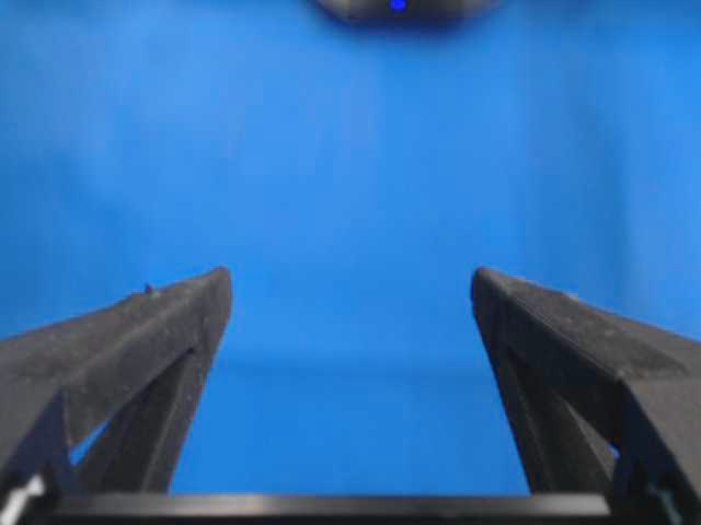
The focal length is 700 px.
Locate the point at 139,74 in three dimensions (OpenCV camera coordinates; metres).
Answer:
(-0.139, -0.128, 0.485)

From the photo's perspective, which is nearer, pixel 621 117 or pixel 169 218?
pixel 169 218

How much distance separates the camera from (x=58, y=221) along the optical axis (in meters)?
0.423

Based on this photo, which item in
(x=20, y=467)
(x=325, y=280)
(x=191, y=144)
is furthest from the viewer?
(x=191, y=144)

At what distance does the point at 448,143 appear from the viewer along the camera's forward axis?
0.454m

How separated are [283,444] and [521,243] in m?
0.183

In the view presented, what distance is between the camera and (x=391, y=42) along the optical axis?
50.1 cm

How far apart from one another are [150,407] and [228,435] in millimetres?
232

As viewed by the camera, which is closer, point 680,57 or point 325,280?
point 325,280

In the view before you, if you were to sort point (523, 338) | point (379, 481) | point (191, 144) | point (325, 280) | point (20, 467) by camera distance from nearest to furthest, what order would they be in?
point (20, 467) < point (523, 338) < point (379, 481) < point (325, 280) < point (191, 144)

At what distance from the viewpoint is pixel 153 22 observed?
0.510 metres

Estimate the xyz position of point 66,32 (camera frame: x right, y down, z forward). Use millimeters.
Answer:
(-199, -165, 505)

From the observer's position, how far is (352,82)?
48.1 cm

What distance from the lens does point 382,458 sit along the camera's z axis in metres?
0.353

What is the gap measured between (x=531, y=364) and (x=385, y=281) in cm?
27.8

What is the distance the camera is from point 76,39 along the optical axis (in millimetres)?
501

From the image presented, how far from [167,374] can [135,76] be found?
38.9 centimetres

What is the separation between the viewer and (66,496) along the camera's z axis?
94mm

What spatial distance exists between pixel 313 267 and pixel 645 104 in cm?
25.8

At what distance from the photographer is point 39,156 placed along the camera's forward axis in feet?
1.469

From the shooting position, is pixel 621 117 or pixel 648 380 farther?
pixel 621 117

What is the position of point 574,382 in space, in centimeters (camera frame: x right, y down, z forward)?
(3.5, 1.9, 10.4)

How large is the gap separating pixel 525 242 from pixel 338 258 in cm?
11.2
